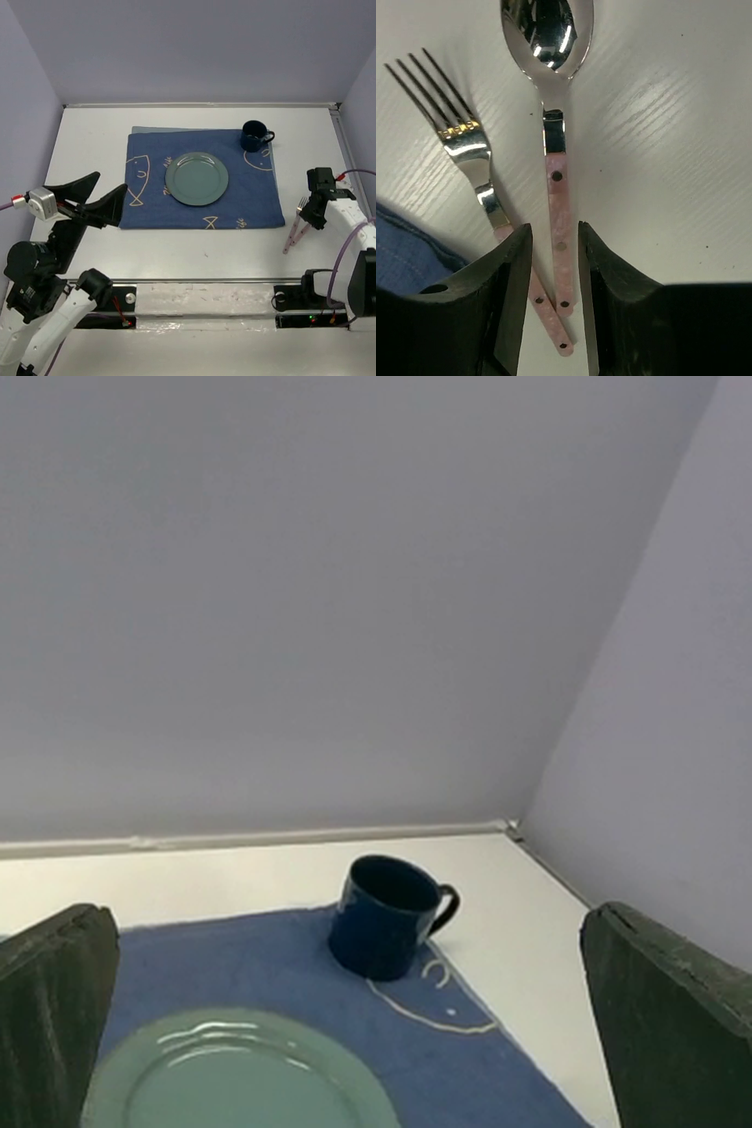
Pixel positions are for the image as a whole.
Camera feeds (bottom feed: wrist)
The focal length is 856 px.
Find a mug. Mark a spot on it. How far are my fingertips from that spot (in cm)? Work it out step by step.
Where the fingertips would meet: at (349, 915), depth ~ 14.9 cm
Mug: at (388, 915), depth ~ 74.6 cm
Forward = object depth - fingertip depth = 74.6 - 14.9 = 59.7 cm
Right of the fingertips ~ 1.1 cm
Down from the fingertips ~ 6.5 cm
Total distance = sqrt(forward**2 + right**2 + down**2) = sqrt(59.7**2 + 1.1**2 + 6.5**2) = 60.1 cm
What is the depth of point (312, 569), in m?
0.809
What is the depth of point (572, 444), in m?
0.882
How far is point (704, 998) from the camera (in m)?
0.098
